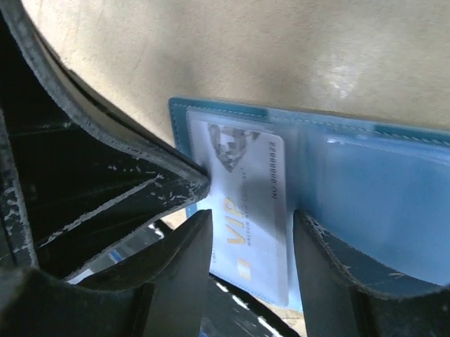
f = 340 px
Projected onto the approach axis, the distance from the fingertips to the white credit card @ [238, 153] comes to 0.9 inches.
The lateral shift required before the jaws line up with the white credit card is 0.2 inches left.
